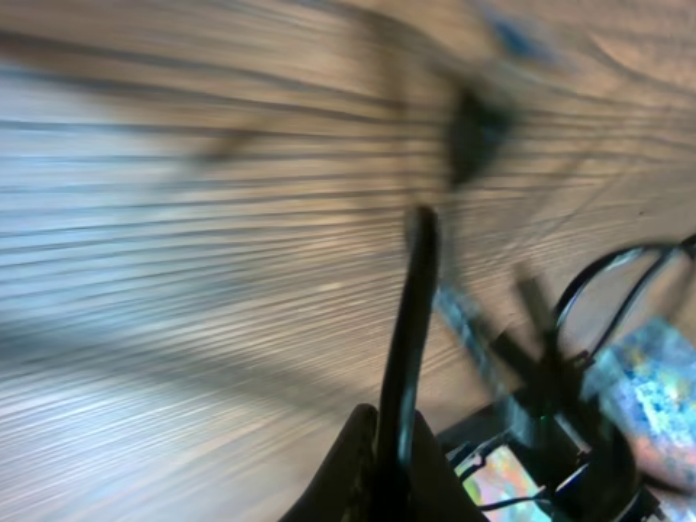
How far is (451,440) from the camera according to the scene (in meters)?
0.441

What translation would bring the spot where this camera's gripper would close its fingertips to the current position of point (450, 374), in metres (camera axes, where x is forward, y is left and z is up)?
(0.202, -0.058, -0.039)

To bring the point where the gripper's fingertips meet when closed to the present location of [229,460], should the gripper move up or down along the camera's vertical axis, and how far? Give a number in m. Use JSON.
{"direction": "down", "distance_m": 0.051}

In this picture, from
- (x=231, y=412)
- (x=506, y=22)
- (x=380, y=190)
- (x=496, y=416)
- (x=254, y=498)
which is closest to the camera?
(x=506, y=22)

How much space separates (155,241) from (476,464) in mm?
462

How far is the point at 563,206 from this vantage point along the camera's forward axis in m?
0.190

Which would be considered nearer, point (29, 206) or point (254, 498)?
point (29, 206)

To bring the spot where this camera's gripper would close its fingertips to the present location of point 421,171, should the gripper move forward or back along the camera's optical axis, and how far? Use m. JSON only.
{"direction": "forward", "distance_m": 0.028}

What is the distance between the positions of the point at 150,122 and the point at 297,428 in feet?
0.568

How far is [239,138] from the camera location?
8.7 cm

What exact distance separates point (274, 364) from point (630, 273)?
323 millimetres

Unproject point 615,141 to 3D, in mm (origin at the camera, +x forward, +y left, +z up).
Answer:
(170, -102, 46)

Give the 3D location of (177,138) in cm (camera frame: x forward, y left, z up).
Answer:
(8.1, 2.8, 2.0)

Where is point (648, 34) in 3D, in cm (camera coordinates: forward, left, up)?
(12.8, -8.7, 6.6)

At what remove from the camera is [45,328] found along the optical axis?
0.098 meters

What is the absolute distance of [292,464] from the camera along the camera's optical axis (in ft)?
0.843

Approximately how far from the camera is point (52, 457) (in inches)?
5.26

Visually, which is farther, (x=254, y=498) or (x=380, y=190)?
(x=254, y=498)

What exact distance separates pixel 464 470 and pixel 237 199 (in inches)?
17.56

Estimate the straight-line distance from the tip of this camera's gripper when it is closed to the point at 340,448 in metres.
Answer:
0.025

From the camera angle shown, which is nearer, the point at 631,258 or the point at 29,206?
the point at 29,206

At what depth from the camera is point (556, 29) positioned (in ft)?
0.353

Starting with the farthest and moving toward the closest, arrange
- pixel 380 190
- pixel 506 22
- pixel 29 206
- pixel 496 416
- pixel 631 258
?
pixel 496 416 > pixel 631 258 > pixel 380 190 > pixel 506 22 > pixel 29 206

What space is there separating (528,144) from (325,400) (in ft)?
0.453

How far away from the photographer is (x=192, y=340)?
0.126 m

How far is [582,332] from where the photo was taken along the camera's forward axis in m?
0.443

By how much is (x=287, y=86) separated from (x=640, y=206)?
240mm
